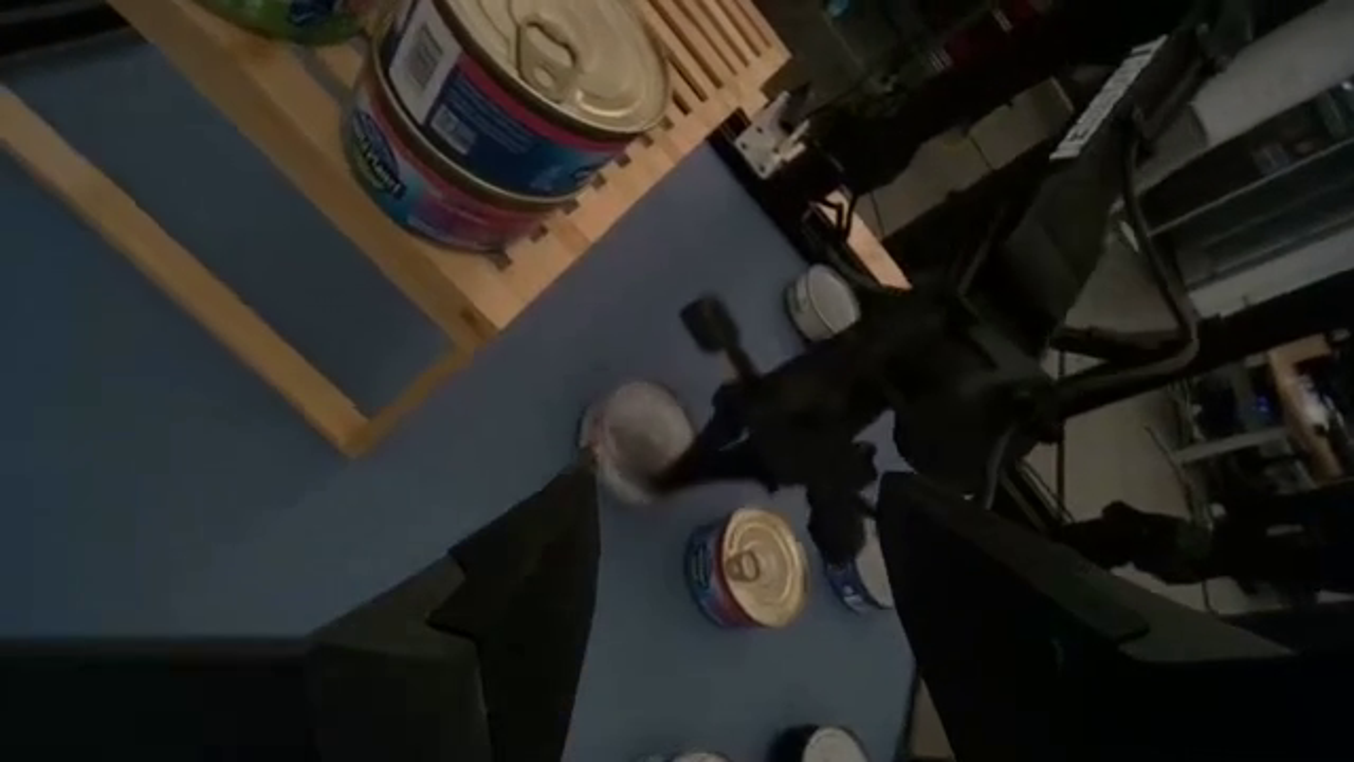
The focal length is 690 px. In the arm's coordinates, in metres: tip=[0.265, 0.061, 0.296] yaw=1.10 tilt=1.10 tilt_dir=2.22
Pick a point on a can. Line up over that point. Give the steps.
Can: at (529, 81)
Where the gripper would land: (263, 718)
Offset right in the picture: about -0.034 m (measured in the arm's xy plane; from this camera angle, the point appears right of the landing spot)
Offset up in the picture: about 0.131 m
Picture right, in the arm's axes = (cos(yaw), sin(yaw)) = (cos(1.10), sin(1.10)) = (0.454, 0.891)
Picture up, in the arm's axes = (-sin(yaw), cos(yaw)) = (-0.891, 0.454)
Move = offset right * picture right + offset up * picture up = -0.034 * (0.454, 0.891) + 0.131 * (-0.891, 0.454) = (-0.132, 0.029) m
Goal = tip + move = (0.265, 0.061) + (-0.132, 0.029) = (0.133, 0.090) m
Length of the move = sqrt((-0.132)^2 + 0.029^2) = 0.135 m
Lined up before the move (within 0.02 m)? 0.135 >= 0.02, so no
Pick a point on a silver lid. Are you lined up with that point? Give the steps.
Silver lid: at (576, 49)
Where the gripper would land: (263, 718)
Offset right in the picture: about -0.023 m (measured in the arm's xy plane; from this camera angle, the point appears right of the landing spot)
Offset up in the picture: about 0.155 m
Picture right, in the arm's axes = (cos(yaw), sin(yaw)) = (cos(1.10), sin(1.10)) = (0.454, 0.891)
Picture up, in the arm's axes = (-sin(yaw), cos(yaw)) = (-0.891, 0.454)
Move = offset right * picture right + offset up * picture up = -0.023 * (0.454, 0.891) + 0.155 * (-0.891, 0.454) = (-0.149, 0.050) m
Goal = tip + move = (0.265, 0.061) + (-0.149, 0.050) = (0.116, 0.111) m
Length of the move = sqrt((-0.149)^2 + 0.050^2) = 0.157 m
Lined up (within 0.02 m)? 0.157 >= 0.02, so no
